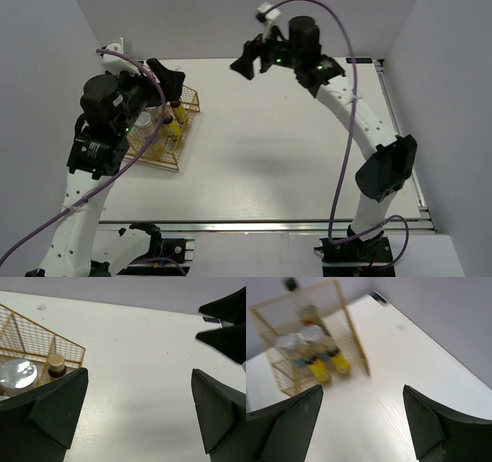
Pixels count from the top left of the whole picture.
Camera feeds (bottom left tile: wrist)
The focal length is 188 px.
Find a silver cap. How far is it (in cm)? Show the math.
Position in the image: (17, 373)
Edges: (17, 358), (19, 391)
Size in pixels = √((19 - 17)² + (391 - 358)²) = 33 px
True size ≈ 5.9 cm
Depth = focal length × true size / size in pixels = 188 × 5.9 / 33 = 33.6 cm
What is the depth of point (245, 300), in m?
0.328
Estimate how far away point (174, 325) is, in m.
0.831
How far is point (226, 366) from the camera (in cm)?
82.8
